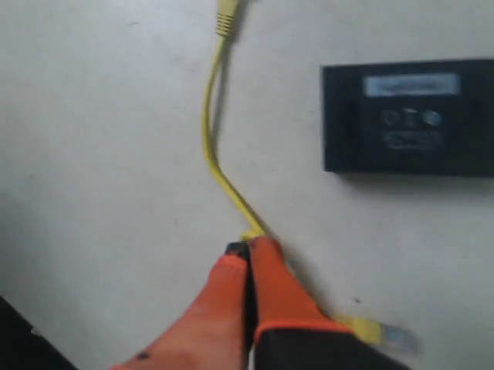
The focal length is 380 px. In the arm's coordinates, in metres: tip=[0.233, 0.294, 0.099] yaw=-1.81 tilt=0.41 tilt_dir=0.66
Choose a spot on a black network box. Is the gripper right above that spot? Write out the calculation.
Black network box: at (409, 116)
Going straight down, the gripper lands at: (304, 209)
Error right in the image ≈ 0.051 m
Error up in the image ≈ 0.055 m
Image right, in the arm's axes = (cos(yaw), sin(yaw)) = (cos(-1.81), sin(-1.81)) = (-0.237, -0.972)
Image up, in the arm's axes = (-sin(yaw), cos(yaw)) = (0.972, -0.237)
Move = error right × image right + error up × image up = 0.051 × (-0.237, -0.972) + 0.055 × (0.972, -0.237) = (0.041, -0.063) m
New position = tip + move = (0.233, 0.294) + (0.041, -0.063) = (0.274, 0.231) m
Distance to move = √(0.041² + (-0.063)²) = 0.075 m
Lined up (within 0.02 m)? 0.075 ≥ 0.02, so no
